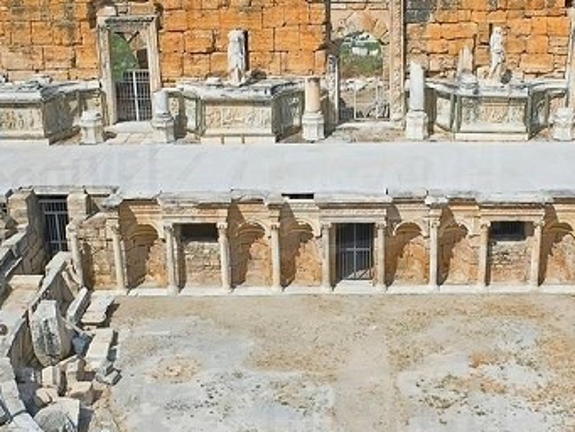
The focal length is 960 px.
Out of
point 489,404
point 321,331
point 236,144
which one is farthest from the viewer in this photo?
point 236,144

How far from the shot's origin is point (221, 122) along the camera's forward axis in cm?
1948

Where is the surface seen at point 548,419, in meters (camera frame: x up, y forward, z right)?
(-2.60, 11.91, 3.36)

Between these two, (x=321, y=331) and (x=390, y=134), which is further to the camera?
(x=390, y=134)

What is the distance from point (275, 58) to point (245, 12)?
1.11 m

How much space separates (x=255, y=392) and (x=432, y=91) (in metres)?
9.39

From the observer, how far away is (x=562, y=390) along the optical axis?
12611 mm

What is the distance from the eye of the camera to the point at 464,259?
635 inches

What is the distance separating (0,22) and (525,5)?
11.1 m

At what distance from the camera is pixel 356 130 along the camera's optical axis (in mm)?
20235

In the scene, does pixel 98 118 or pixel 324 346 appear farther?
pixel 98 118

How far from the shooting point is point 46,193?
16.5 m

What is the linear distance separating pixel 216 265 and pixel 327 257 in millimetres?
1891

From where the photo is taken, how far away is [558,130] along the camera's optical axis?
19300mm

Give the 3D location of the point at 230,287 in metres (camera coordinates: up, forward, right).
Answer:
(-1.21, 16.08, -0.95)

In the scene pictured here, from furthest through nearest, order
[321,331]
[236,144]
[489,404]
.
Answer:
[236,144]
[321,331]
[489,404]

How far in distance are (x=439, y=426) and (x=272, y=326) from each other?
373 centimetres

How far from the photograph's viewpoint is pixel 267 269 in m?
16.2

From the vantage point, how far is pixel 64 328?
541 inches

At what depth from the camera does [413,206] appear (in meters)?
15.8

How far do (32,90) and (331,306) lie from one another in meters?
8.05

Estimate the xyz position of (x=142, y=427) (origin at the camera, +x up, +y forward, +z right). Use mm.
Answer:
(-2694, 12161, -1842)

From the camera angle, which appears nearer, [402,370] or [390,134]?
[402,370]
